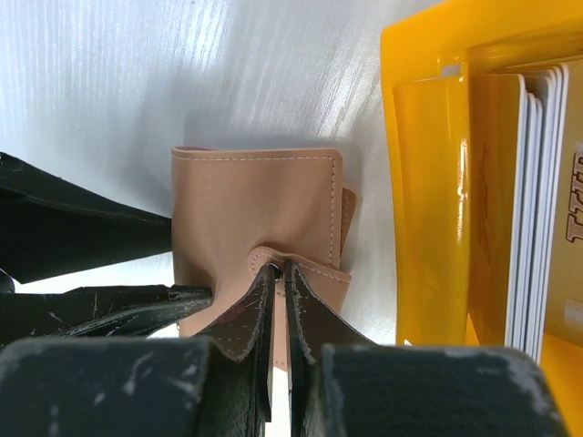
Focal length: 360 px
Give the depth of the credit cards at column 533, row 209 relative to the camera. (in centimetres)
7.7
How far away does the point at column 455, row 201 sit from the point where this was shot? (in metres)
0.094
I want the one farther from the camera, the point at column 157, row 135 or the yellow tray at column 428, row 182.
point at column 157, row 135
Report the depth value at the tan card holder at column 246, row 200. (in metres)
0.148
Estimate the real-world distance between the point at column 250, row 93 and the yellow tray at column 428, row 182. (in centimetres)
8.2
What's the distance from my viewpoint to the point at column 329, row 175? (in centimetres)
14.0
